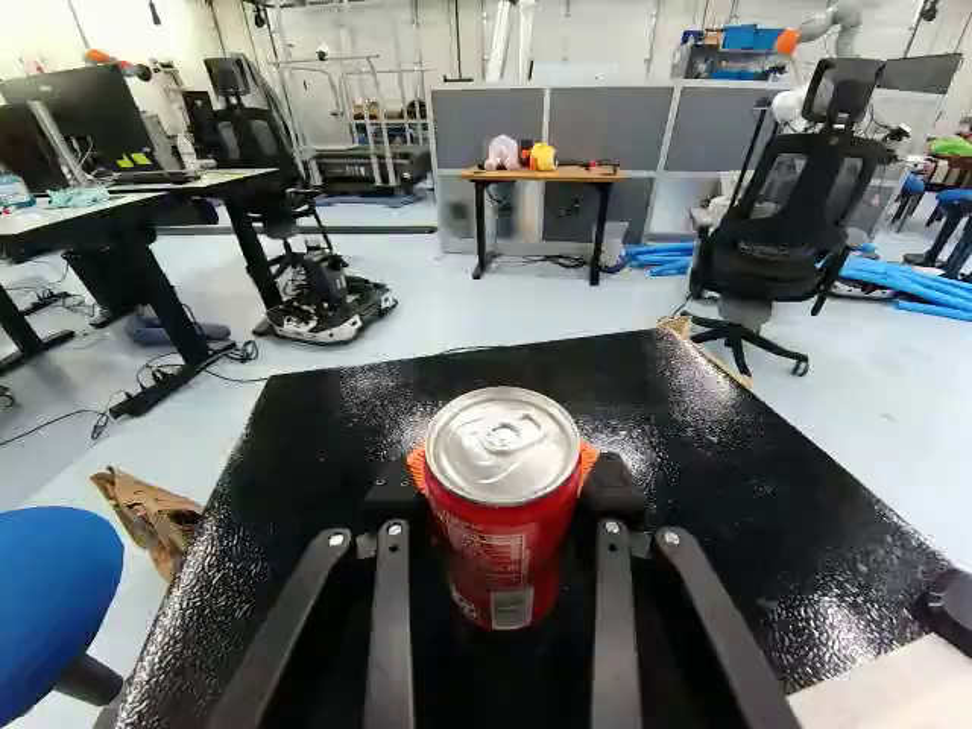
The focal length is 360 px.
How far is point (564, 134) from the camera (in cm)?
258.3
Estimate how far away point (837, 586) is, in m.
0.204
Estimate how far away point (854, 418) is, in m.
1.515
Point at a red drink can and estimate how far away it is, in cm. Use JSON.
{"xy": [501, 447], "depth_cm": 12.8}
